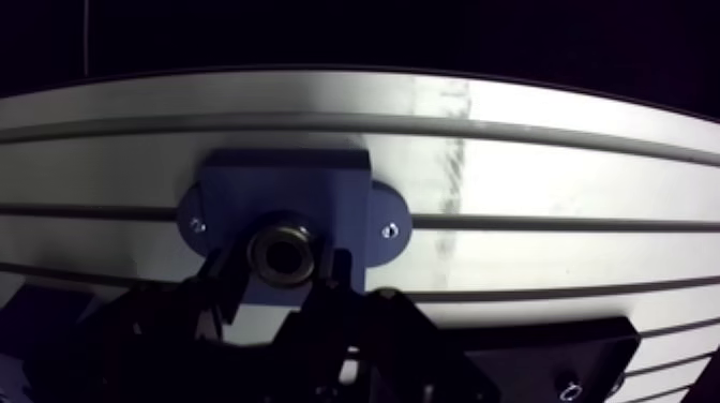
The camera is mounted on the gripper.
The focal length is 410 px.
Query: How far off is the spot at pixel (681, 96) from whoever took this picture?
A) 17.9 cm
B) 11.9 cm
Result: A
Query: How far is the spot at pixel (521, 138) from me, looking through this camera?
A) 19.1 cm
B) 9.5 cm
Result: A
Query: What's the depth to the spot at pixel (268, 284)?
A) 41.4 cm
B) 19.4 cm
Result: B
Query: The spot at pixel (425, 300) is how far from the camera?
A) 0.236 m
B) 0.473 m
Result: A
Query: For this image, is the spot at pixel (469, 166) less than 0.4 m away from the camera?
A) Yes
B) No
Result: A
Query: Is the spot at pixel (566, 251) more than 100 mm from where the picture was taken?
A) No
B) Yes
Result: B
